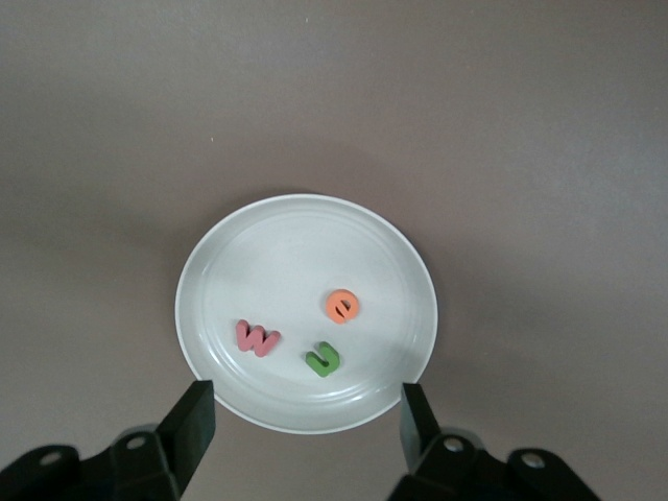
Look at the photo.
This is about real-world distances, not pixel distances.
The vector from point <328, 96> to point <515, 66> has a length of 13.2 centimeters.
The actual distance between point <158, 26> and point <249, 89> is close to 7.4 centimeters.
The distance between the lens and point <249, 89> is 28.6 centimeters.
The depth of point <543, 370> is 34.2 centimeters.
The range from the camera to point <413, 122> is 29.1 centimeters.
